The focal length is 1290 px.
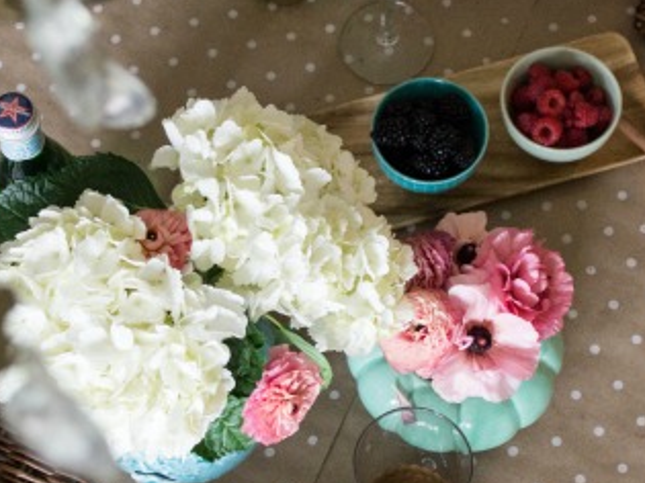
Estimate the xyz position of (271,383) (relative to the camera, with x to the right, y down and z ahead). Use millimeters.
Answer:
(-36, 100, 909)

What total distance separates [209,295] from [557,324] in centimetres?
35

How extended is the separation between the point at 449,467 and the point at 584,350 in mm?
184

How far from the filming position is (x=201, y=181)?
85 cm

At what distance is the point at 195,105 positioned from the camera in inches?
35.3

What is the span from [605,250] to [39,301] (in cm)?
57

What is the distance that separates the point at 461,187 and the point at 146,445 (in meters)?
0.46

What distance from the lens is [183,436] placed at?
2.65 feet

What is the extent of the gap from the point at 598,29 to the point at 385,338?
0.44 meters

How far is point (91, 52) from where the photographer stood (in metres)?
0.29

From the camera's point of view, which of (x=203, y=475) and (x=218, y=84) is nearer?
(x=203, y=475)

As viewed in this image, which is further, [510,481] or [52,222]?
[510,481]

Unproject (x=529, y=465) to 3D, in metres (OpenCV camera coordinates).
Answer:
(0.18, 0.19, 1.10)

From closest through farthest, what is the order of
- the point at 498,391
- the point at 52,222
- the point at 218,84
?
the point at 52,222 → the point at 498,391 → the point at 218,84

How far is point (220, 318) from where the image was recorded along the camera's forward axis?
0.81 m

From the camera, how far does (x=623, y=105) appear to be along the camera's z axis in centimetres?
120

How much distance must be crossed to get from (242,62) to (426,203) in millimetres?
235

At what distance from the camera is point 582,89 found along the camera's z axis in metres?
1.17

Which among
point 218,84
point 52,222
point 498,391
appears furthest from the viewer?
point 218,84

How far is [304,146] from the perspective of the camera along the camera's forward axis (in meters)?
0.91

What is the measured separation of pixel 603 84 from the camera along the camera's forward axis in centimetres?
117

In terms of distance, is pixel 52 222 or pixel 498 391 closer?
pixel 52 222

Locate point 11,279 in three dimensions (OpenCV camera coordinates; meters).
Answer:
(-0.19, 0.02, 0.78)
